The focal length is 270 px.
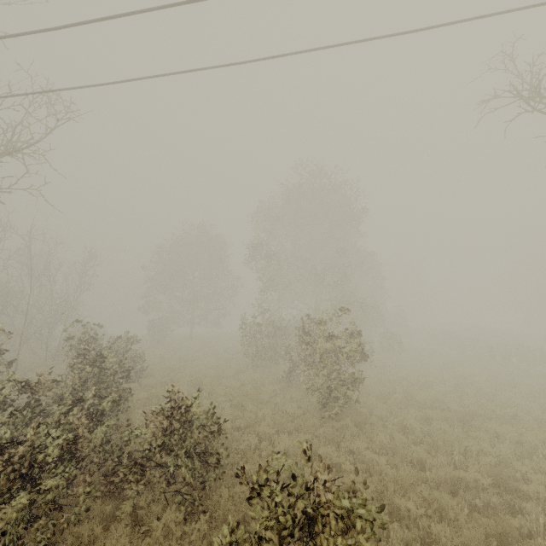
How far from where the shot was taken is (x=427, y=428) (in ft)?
31.4

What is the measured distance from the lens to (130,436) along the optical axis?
6.45m

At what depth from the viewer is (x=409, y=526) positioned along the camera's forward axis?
5469mm

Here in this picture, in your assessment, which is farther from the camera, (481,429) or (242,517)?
(481,429)

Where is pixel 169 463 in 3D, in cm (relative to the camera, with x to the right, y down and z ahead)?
(-202, 371, 532)

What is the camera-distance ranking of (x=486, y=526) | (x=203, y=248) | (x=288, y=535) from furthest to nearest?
(x=203, y=248) > (x=486, y=526) > (x=288, y=535)

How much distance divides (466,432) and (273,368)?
1085cm

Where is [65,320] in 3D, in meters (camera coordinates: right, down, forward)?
(-15.30, 3.49, 20.11)

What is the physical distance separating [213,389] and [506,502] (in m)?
11.5

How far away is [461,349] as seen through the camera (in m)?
25.6

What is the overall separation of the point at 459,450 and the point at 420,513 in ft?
12.5

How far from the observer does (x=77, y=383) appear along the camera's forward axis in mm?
9414

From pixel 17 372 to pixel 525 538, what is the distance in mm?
25204

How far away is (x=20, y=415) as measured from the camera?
6.48 metres

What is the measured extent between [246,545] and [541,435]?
10205 millimetres

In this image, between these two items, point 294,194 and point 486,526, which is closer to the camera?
point 486,526

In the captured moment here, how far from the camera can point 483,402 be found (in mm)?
11297

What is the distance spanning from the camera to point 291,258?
1065 inches

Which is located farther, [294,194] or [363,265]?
[363,265]

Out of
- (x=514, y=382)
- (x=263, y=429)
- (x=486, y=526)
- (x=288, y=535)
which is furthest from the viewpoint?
(x=514, y=382)
